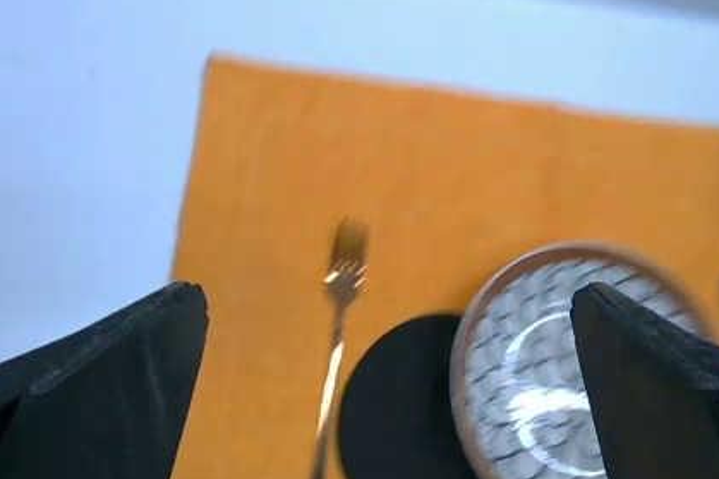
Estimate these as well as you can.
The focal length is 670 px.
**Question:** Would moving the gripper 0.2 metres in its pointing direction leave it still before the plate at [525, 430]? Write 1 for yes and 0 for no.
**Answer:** 0

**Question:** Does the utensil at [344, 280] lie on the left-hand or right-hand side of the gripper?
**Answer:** Left

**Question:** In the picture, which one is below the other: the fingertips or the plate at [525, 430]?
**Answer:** The plate at [525, 430]

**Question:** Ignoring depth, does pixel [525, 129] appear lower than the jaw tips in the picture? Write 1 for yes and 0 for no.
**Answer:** 0

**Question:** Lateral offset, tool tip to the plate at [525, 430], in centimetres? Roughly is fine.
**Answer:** 8 centimetres to the right

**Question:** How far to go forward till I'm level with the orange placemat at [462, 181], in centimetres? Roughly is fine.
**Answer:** 27 centimetres

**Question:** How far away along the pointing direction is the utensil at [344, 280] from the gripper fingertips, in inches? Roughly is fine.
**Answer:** 7 inches

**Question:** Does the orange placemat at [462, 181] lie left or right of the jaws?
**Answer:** Right

